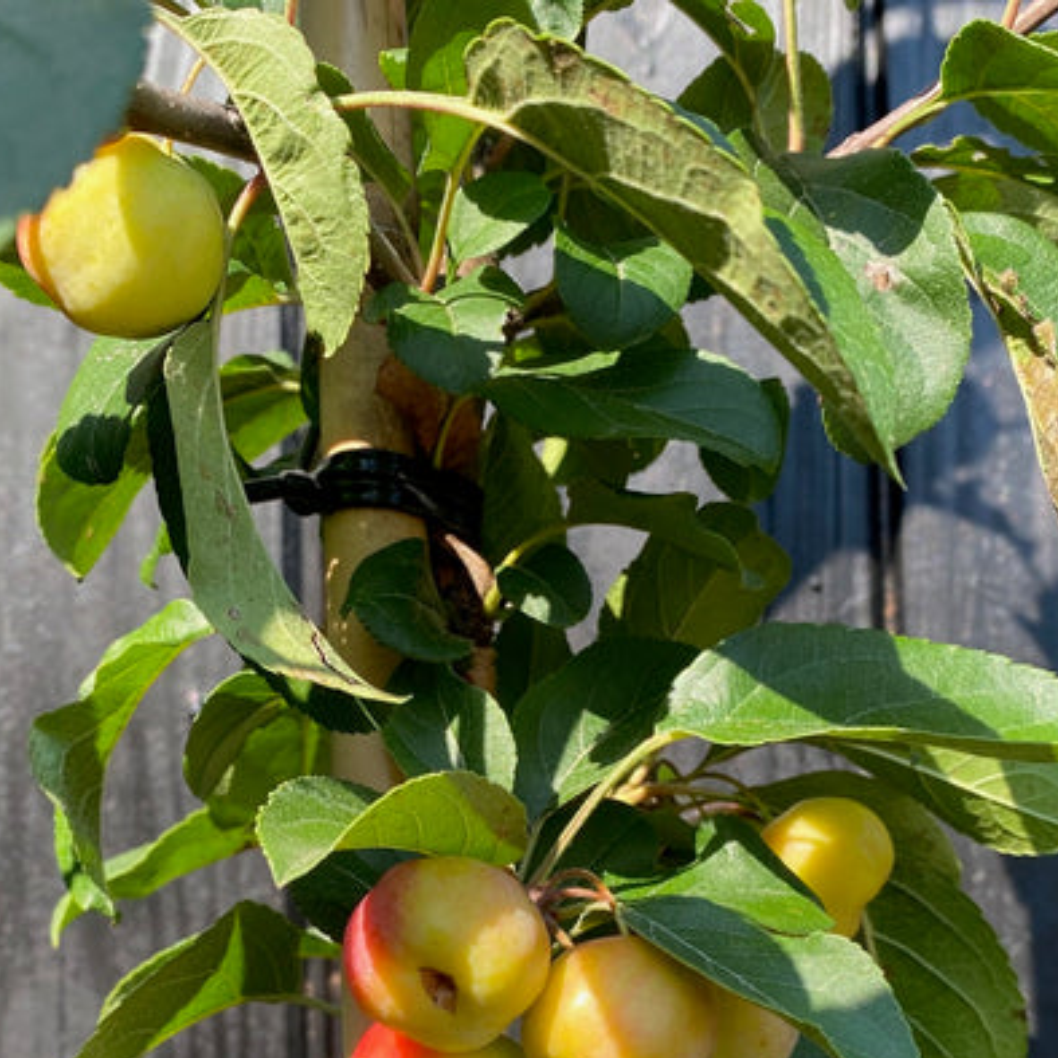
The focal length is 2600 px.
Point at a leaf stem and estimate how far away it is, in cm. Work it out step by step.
Pixel: (428, 108)
Endpoints: (342, 95), (524, 135)
Size in the image = sqrt((524 - 342)^2 + (135 - 95)^2) = 186 px
True size ≈ 2.8 cm
Depth = focal length * true size / size in the image = 2600 * 2.8 / 186 = 39.1 cm
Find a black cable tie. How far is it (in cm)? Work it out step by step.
Pixel: (377, 490)
Endpoints: (245, 482), (479, 500)
Size in the image = sqrt((479 - 245)^2 + (500 - 482)^2) = 235 px
True size ≈ 3.9 cm
Depth = focal length * true size / size in the image = 2600 * 3.9 / 235 = 43.1 cm
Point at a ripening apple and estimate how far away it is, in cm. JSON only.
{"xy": [618, 1037], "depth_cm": 38.4}
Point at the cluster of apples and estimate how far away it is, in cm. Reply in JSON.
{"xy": [570, 1037], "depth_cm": 38.9}
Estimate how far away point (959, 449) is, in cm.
58.0
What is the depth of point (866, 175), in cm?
40.2
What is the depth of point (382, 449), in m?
0.432
